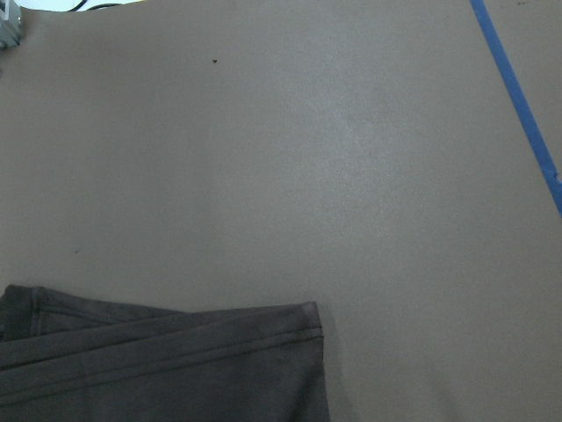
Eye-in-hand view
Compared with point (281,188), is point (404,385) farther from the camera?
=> no
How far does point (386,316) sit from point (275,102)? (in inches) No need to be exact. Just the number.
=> 7
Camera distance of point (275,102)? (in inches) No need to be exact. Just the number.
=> 12
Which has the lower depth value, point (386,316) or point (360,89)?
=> point (386,316)
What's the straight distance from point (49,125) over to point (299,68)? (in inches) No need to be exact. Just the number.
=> 8
